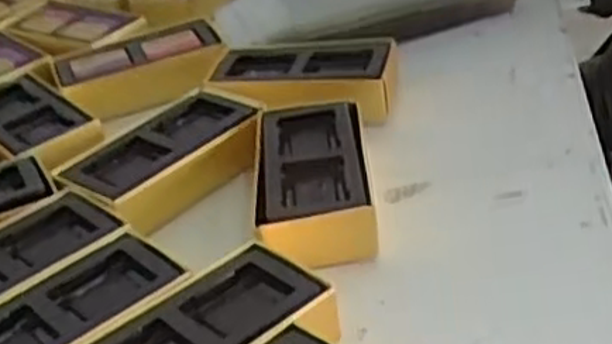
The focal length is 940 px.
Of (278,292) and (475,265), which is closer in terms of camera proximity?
(278,292)

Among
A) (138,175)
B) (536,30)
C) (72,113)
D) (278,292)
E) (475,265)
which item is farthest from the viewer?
(536,30)

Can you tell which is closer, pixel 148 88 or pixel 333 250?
pixel 333 250

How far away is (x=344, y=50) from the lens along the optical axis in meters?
0.60

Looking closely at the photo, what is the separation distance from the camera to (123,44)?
665 mm

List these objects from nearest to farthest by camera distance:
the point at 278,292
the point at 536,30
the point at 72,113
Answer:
1. the point at 278,292
2. the point at 72,113
3. the point at 536,30

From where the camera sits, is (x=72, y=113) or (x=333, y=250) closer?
(x=333, y=250)

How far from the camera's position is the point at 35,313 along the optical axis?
16.49 inches

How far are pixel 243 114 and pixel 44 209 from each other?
0.13 metres

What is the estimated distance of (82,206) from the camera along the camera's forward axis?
484 mm

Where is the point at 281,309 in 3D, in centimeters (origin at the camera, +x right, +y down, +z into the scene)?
(-1.0, 5.8, 39.7)

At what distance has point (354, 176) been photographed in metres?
0.49

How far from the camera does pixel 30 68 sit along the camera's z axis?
2.122 feet

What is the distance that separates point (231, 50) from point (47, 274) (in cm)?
23.4

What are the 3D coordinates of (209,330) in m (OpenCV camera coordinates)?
(-0.041, 0.067, 0.396)

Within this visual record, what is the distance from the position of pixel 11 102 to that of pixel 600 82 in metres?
0.62

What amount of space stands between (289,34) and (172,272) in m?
0.25

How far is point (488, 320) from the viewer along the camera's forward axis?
420mm

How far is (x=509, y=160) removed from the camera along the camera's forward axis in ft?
1.72

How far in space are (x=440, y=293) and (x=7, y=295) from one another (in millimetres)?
199

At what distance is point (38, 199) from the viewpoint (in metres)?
0.50

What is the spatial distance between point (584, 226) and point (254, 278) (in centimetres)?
16.7

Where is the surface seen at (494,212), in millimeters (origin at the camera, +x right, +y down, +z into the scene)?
(97, 21, 481)
